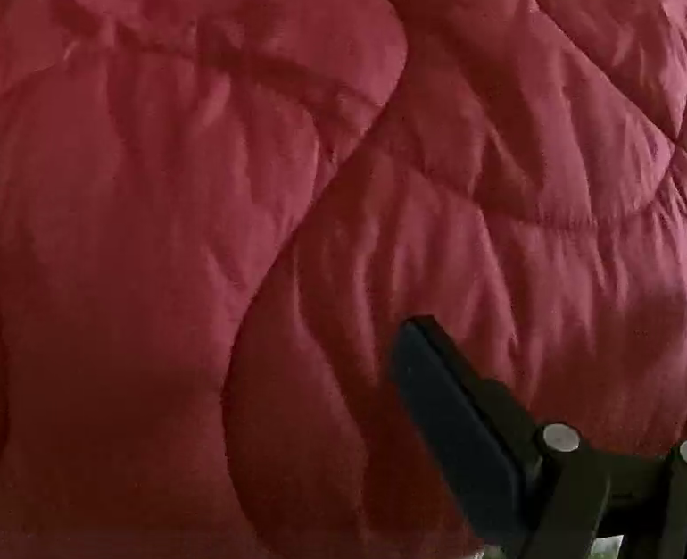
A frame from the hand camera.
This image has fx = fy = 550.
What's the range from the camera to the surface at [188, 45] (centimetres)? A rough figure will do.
The depth is 16 cm.
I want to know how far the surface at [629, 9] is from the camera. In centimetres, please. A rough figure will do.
About 21 cm.
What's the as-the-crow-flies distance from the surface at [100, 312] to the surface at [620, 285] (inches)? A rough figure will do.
~6 in
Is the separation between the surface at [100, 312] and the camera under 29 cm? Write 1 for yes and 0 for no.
1
